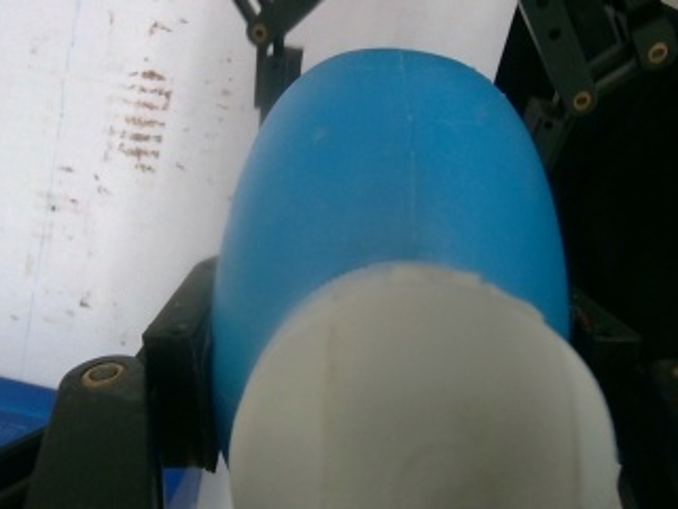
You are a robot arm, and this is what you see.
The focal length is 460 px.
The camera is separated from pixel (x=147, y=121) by 33 centimetres.
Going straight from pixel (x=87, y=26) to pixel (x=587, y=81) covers 33 centimetres.
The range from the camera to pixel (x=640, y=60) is 15 centimetres.
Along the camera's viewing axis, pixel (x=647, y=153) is 41 centimetres out.
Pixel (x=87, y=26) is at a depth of 32 centimetres.
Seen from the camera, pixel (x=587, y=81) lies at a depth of 15 centimetres.
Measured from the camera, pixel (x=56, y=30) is 32 centimetres away.
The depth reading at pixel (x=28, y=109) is 33 centimetres.
